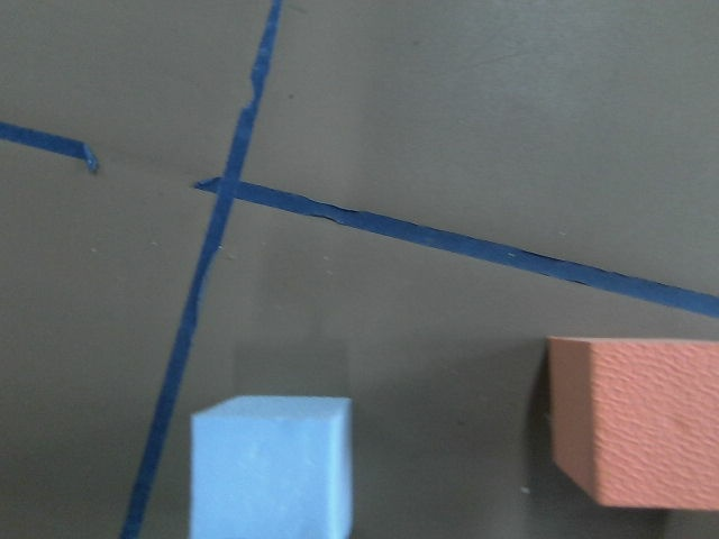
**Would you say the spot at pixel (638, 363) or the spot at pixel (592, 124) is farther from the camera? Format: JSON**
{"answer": "spot at pixel (592, 124)"}

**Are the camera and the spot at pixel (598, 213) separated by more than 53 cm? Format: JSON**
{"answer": false}

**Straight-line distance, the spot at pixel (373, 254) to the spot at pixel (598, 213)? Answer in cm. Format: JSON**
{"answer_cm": 11.5}

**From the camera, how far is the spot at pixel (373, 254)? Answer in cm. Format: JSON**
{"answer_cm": 27.2}

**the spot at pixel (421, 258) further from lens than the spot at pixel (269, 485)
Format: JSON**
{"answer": true}

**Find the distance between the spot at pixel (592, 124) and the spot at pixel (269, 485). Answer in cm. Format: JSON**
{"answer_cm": 23.1}

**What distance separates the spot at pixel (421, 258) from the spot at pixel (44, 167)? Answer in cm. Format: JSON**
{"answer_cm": 22.1}

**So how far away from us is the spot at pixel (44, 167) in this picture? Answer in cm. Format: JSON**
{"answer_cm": 29.7}

